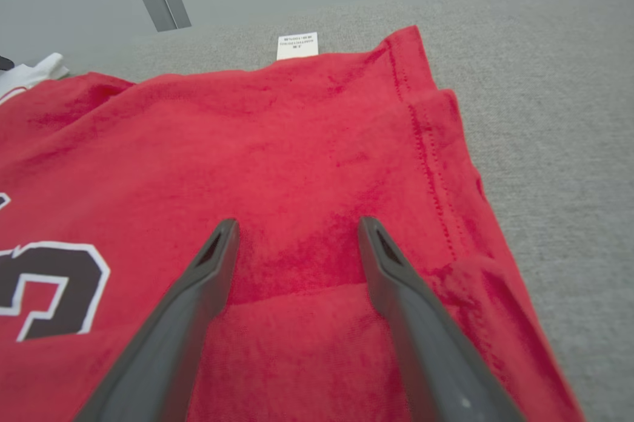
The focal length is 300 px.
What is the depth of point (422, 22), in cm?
21.3
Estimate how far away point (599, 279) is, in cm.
9.1
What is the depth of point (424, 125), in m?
0.127
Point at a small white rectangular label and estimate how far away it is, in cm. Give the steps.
Position in the image: (296, 46)
Endpoints: (277, 48), (317, 43)
Span in the image = sqrt((317 - 277)^2 + (48 - 43)^2) = 40 px
True span: about 2.6 cm
Depth = focal length * true span / span in the image = 300 * 2.6 / 40 = 19.5 cm
